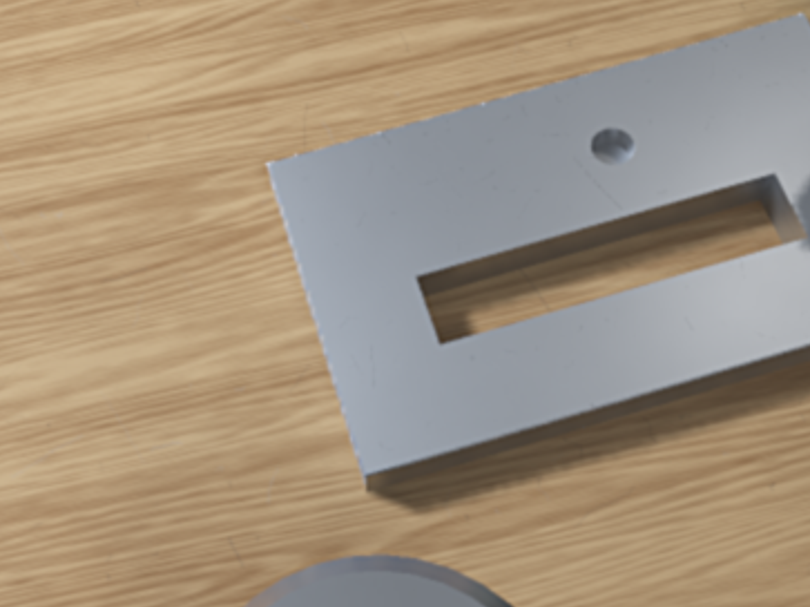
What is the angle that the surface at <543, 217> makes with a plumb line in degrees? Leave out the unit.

90

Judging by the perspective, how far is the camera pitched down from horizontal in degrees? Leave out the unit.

63

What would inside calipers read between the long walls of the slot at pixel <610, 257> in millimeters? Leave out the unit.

24

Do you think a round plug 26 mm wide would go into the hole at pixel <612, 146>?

No

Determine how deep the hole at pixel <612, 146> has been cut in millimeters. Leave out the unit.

8

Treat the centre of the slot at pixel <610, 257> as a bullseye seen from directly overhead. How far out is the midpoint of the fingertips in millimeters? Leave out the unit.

179

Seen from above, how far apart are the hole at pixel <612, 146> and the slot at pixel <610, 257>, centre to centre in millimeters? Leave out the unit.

39

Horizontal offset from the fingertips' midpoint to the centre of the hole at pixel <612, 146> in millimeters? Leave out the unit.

217

